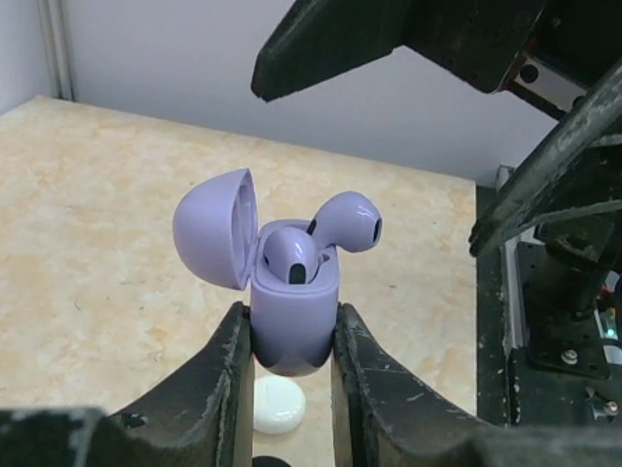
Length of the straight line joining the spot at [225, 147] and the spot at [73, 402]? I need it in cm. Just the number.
46.6
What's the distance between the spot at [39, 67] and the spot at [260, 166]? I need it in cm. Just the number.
43.1
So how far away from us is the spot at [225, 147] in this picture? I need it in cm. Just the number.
79.1
